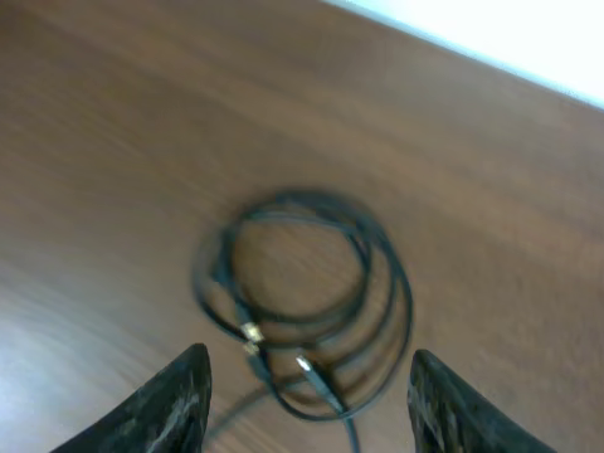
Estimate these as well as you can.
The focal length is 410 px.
### Farther one, the spot at pixel x=156, y=413 or the spot at pixel x=6, y=390?
The spot at pixel x=6, y=390

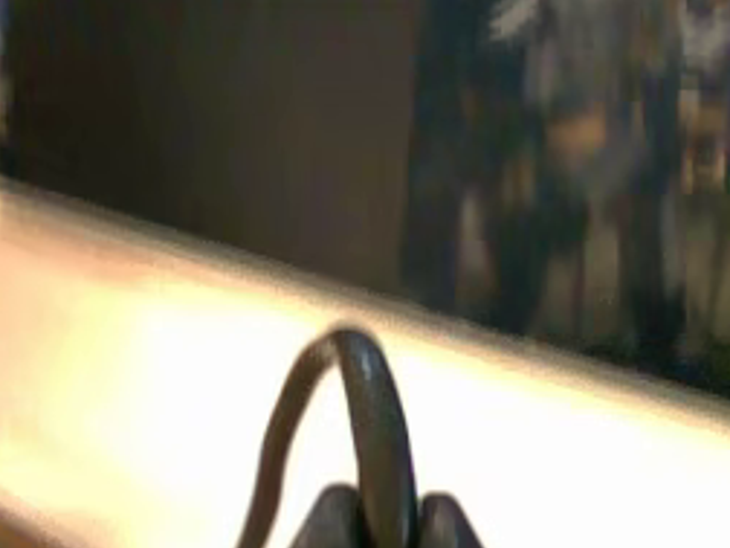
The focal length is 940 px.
### Farther one, the spot at pixel x=123, y=65 or the spot at pixel x=372, y=265?
The spot at pixel x=123, y=65

